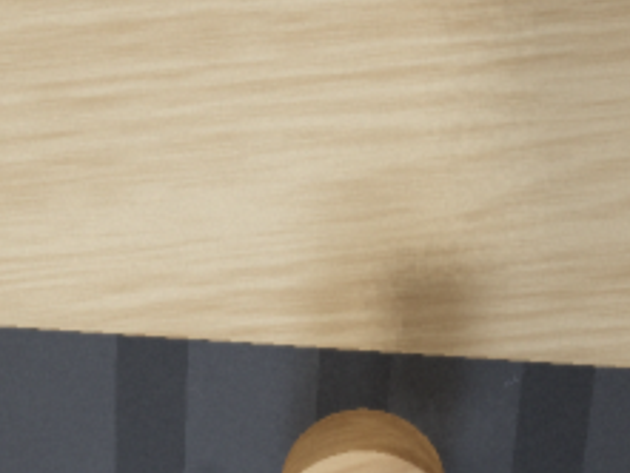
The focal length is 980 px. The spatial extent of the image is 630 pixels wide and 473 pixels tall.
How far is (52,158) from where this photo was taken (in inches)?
8.18

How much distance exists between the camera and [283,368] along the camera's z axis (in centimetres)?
21.1

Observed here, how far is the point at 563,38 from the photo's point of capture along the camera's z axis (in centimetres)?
20.0

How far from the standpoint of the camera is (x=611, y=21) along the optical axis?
0.199 metres

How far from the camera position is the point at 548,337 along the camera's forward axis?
0.208 m
